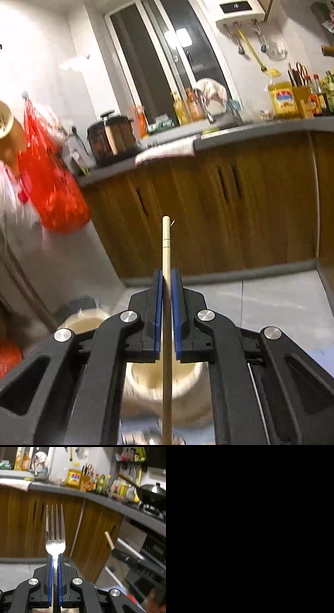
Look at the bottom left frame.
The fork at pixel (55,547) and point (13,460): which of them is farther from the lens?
point (13,460)
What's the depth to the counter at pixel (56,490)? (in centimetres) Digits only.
90.4
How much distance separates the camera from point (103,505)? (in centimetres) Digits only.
87.1
